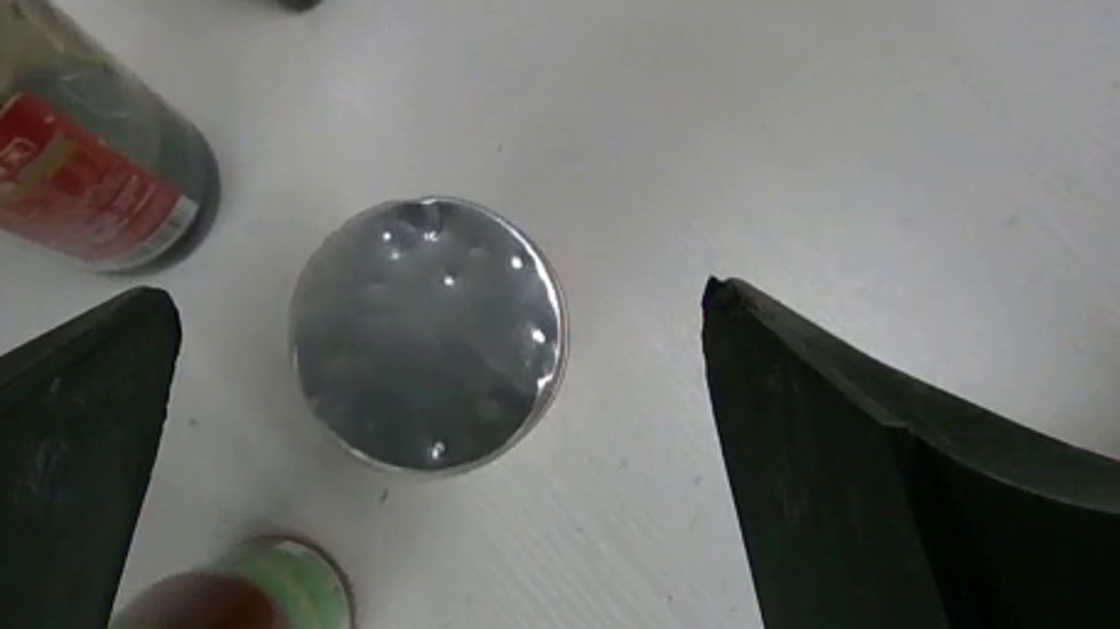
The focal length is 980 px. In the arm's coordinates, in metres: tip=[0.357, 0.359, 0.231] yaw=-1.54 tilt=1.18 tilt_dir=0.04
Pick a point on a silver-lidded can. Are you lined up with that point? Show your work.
Silver-lidded can: pixel (431, 332)
Where the gripper would land if lowered straight down: (457, 350)
Offset right in the image ≈ -0.005 m
Offset up in the image ≈ 0.004 m
Image right, in the arm's axes = (cos(yaw), sin(yaw)) = (cos(-1.54), sin(-1.54)) = (0.031, -1.000)
Image up, in the arm's axes = (-sin(yaw), cos(yaw)) = (1.000, 0.031)
Move = offset right · image right + offset up · image up = -0.005 · (0.031, -1.000) + 0.004 · (1.000, 0.031) = (0.004, 0.005) m
New position = tip + move = (0.357, 0.359) + (0.004, 0.005) = (0.361, 0.364) m
Length of the move = √(0.004² + 0.005²) = 0.006 m
Lined up (within 0.02 m)? 0.006 < 0.02, so yes
